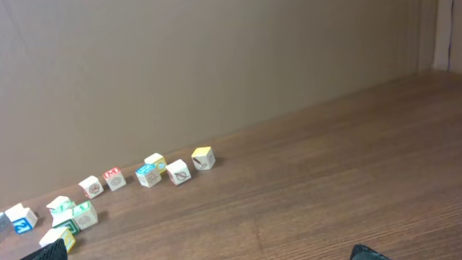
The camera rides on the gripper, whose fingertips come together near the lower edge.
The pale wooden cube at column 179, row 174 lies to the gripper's left.
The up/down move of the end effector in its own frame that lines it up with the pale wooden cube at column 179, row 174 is 17.4 cm down.
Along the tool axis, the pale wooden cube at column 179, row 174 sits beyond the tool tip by 37.2 cm.
